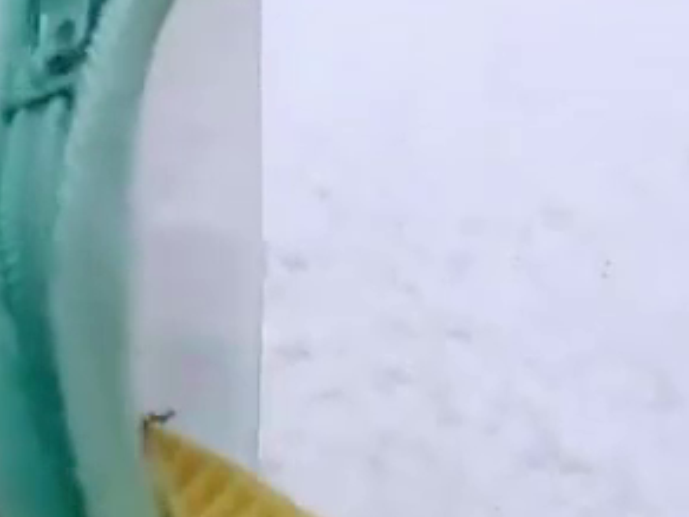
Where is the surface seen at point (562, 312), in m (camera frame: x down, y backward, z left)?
(0.018, -0.364, -0.070)

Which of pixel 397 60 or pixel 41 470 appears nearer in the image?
pixel 41 470

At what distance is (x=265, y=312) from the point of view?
374mm

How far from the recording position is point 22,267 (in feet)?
0.352

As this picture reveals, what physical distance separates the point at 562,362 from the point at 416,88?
0.161 metres

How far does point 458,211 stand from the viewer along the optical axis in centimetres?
40.4

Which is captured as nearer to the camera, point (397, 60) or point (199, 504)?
point (199, 504)

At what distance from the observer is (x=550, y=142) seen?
0.429 m

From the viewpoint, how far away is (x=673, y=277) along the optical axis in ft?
1.218

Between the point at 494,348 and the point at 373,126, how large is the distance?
130 millimetres

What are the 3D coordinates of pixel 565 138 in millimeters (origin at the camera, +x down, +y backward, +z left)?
(-47, -429, -84)

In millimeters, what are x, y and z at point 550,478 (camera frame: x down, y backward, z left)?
(62, -318, -58)

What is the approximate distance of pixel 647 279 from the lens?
1.218ft

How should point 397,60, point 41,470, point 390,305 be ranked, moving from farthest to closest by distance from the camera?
1. point 397,60
2. point 390,305
3. point 41,470

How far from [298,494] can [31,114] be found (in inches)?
8.76

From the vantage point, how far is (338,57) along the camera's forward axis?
48.6 centimetres

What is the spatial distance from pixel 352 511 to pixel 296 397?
4.6 cm

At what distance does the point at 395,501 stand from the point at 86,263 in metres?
0.222

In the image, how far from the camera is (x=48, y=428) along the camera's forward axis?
104 mm

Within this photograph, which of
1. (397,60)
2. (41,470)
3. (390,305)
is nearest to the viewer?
(41,470)

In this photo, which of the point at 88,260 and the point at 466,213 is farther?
the point at 466,213

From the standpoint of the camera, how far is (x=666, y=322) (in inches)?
14.06

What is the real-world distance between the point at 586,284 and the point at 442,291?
0.152 ft
